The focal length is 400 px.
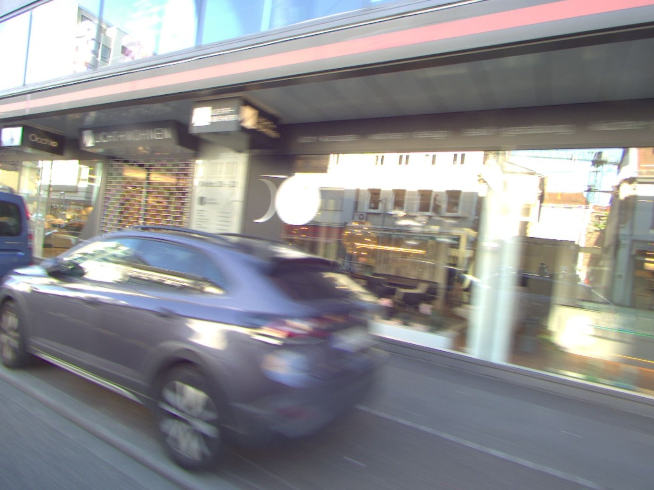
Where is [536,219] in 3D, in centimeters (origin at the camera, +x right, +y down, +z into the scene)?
(648, -74, 1280)

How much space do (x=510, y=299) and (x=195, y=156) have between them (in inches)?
255

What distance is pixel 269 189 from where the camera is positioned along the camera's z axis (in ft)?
24.3

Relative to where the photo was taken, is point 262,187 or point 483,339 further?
point 262,187

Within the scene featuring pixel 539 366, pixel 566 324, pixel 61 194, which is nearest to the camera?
pixel 539 366

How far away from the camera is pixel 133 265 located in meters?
2.99

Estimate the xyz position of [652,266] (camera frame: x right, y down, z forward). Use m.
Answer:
(7.08, 0.45, 9.08)

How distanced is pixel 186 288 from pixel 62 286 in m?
1.44

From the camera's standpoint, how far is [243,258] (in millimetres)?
2790

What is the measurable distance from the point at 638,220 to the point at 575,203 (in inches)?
59.3

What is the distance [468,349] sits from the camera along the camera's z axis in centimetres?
667

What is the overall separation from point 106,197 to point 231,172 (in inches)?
167

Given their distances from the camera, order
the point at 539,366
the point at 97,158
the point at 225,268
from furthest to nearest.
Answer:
1. the point at 97,158
2. the point at 539,366
3. the point at 225,268

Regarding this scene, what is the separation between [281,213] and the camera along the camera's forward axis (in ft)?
23.8

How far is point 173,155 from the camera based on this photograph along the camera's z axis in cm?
897

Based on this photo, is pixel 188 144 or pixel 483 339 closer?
pixel 483 339

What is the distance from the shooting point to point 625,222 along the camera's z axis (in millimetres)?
9563

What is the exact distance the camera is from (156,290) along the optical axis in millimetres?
2877

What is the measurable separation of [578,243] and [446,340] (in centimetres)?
586

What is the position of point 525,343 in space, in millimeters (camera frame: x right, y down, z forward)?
(3434, 1647, 7106)

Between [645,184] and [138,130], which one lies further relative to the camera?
[138,130]

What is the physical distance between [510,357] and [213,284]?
5311 mm

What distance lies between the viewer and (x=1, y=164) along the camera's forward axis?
14763 mm
